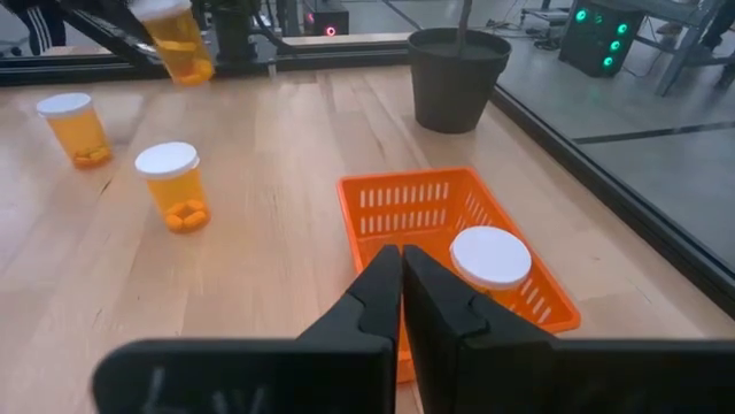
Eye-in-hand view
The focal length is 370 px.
Operator: Does the white cap located at (490, 257) measure less than 0.03 m in width?
A: Yes
B: No
Robot: B: No
Operator: Which way does the white cap located at (490, 257) need to move, left or right, to be horizontally centred in the photo?
A: right
B: left
Robot: B: left
Operator: Given the location of the white cap located at (490, 257), what camera-frame translation (left/right, up/down, forward/back) would bring the basket located at (415, 207) to it?
A: 0.033 m right, 0.029 m up and 0.094 m back
B: 0.033 m left, 0.029 m down and 0.094 m back
C: 0.033 m left, 0.029 m up and 0.094 m back
D: 0.033 m right, 0.029 m down and 0.094 m back
Robot: D: 0.033 m right, 0.029 m down and 0.094 m back
